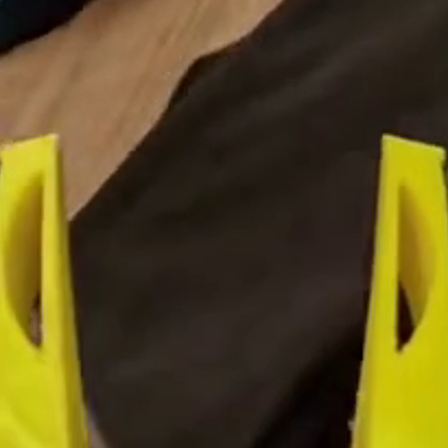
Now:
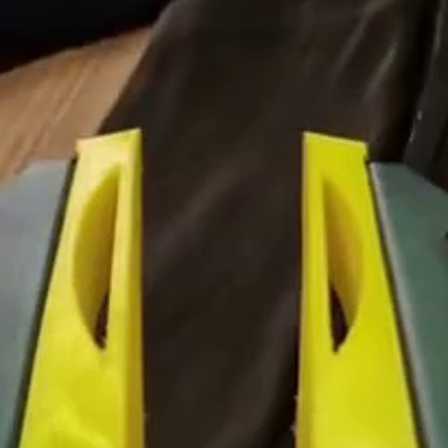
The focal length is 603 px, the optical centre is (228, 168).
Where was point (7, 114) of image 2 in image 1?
[151, 15]
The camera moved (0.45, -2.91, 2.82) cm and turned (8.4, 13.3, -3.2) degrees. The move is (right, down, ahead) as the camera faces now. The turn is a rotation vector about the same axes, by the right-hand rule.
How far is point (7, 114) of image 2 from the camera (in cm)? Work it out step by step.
In image 1: (151, 15)
Lens distortion: too large to triangulate
Estimated depth ≈ 68.7 cm
